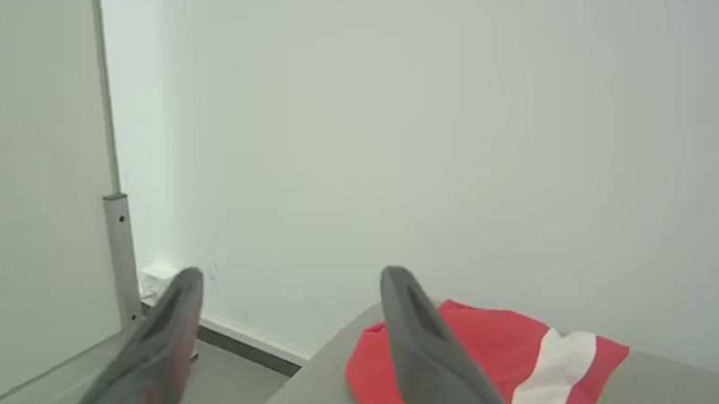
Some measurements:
Need depth of pixel (326, 54) from the camera.
743 mm
Taking pixel (518, 316) as the reference, how far behind it is pixel (605, 293) in depth?
253 mm
Could you tell me how far apart pixel (326, 54) and pixel (328, 139) really are?
129 mm
Could you estimate how far pixel (342, 129) is from the camera?
750 mm
